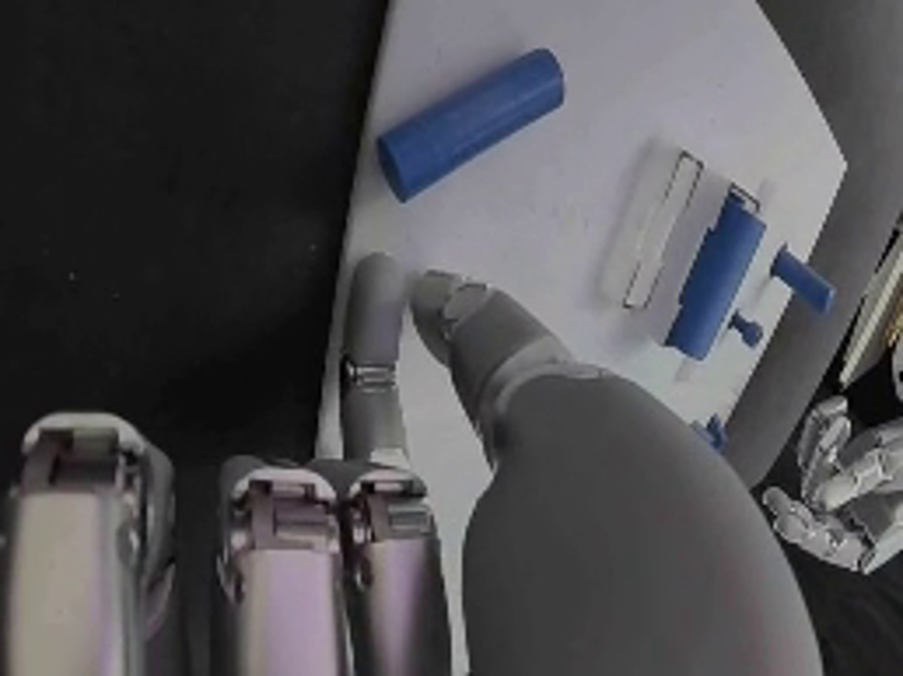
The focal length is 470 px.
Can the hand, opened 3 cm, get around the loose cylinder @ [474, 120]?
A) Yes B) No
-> A
